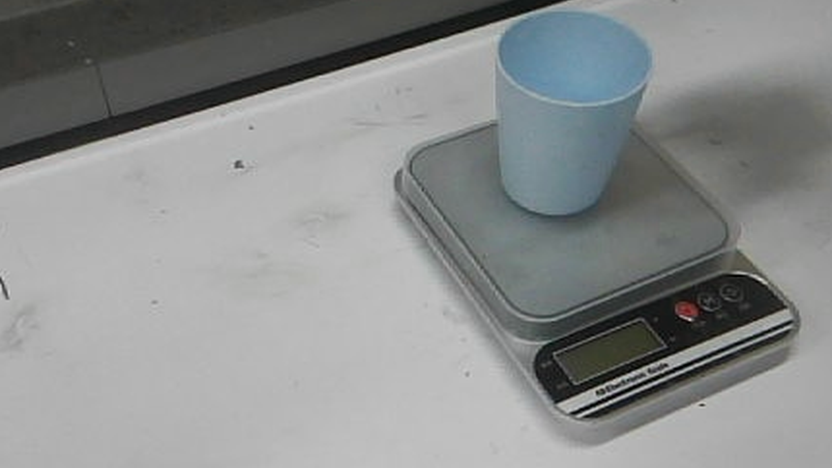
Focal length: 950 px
Input: How long is the cup (mm)? A rough figure will do.
Output: 100 mm
Input: will need to grip the cup, how wide is it
In mm, please. A rough figure will do.
Output: 67 mm
Input: Kindly provide the distance between the scale @ [625, 304] and the cup @ [573, 68]. In mm, please. A rough figure will do.
Output: 125 mm
